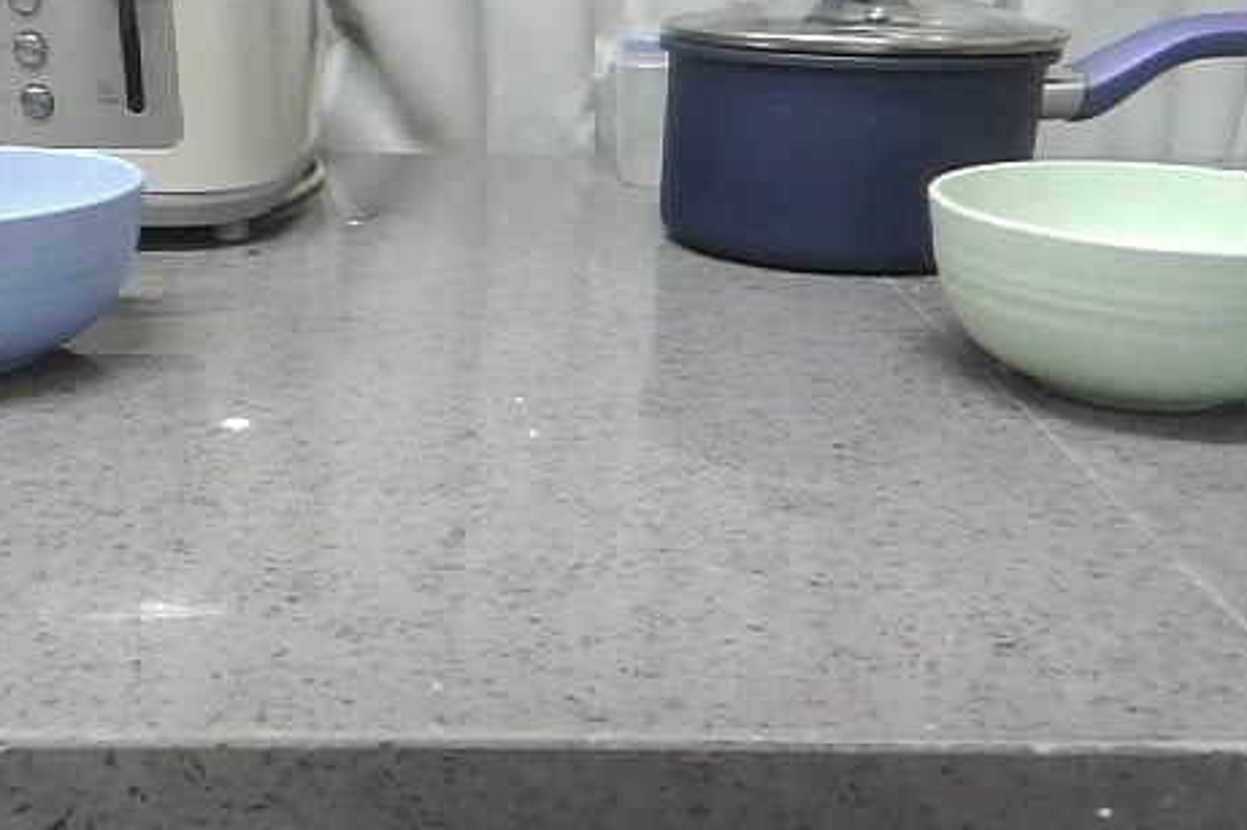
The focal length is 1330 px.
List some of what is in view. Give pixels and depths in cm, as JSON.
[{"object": "green bowl", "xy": [1123, 285], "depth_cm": 35.5}, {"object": "cream toaster", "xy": [160, 31], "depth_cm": 54.3}, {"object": "dark blue saucepan", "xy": [783, 163], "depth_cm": 53.3}, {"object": "white curtain", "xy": [455, 14], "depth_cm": 83.7}]
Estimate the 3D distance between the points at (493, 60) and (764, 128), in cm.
31.7
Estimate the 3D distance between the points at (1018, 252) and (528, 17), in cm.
49.4
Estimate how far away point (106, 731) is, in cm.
24.4
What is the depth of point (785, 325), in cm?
55.4
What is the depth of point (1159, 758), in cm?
24.4
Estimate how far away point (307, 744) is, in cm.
24.5
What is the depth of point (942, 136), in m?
0.53
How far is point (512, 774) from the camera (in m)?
0.25
